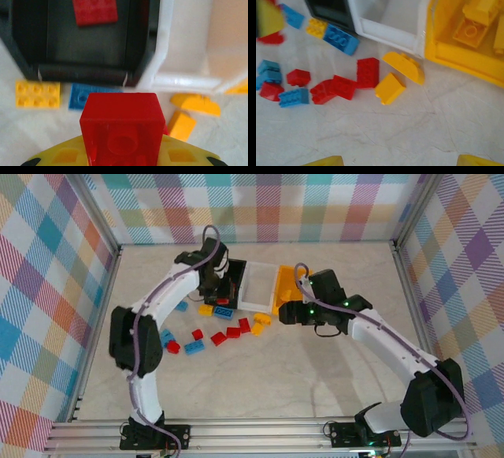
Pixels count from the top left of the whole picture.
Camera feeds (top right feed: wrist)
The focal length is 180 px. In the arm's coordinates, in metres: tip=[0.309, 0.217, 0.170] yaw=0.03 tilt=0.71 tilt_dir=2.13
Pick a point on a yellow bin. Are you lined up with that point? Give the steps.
Yellow bin: pixel (470, 63)
Spot straight below the gripper: (446, 138)
Offset right in the picture ≈ 0.038 m
Offset up in the picture ≈ 0.085 m
Picture right, in the arm's axes = (cos(yaw), sin(yaw)) = (cos(0.03), sin(0.03)) = (1.000, 0.030)
Picture up, in the arm's axes = (-sin(yaw), cos(yaw)) = (-0.030, 1.000)
Move = offset right × picture right + offset up × picture up = 0.038 × (1.000, 0.030) + 0.085 × (-0.030, 1.000) = (0.035, 0.086) m
New position = tip + move = (0.309, 0.217) + (0.035, 0.086) = (0.344, 0.303) m
Length of the move = √(0.035² + 0.086²) = 0.093 m
Lined up (within 0.02 m)? 0.093 ≥ 0.02, so no
